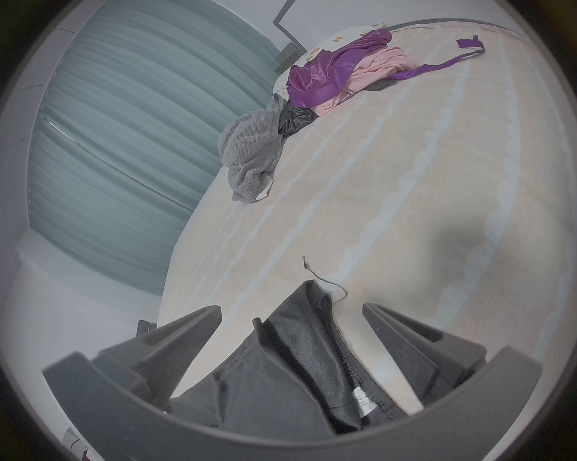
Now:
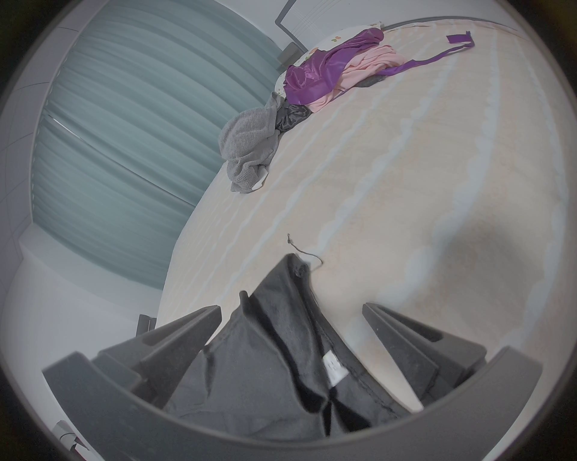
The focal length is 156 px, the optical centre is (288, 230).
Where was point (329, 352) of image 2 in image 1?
[358, 388]
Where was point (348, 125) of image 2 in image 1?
[362, 132]
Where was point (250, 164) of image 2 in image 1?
[253, 173]
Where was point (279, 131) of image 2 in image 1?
[283, 136]
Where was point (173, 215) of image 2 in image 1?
[171, 221]
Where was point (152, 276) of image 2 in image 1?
[151, 283]
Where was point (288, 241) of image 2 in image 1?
[305, 266]
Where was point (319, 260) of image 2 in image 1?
[343, 290]
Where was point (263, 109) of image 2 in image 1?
[265, 112]
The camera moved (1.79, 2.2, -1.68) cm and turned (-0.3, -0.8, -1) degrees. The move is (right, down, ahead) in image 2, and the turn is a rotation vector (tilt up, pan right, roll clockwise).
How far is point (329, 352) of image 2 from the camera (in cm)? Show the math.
In image 1: (358, 388)
Lens distortion: too large to triangulate
Estimated depth ≈ 8.9 cm
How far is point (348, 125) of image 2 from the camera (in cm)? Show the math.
In image 1: (362, 132)
Lens distortion: too large to triangulate
Estimated depth ≈ 18.6 cm
